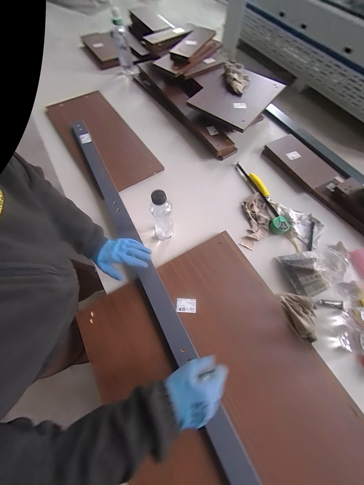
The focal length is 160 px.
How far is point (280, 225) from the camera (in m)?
0.611
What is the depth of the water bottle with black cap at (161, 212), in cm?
52.5
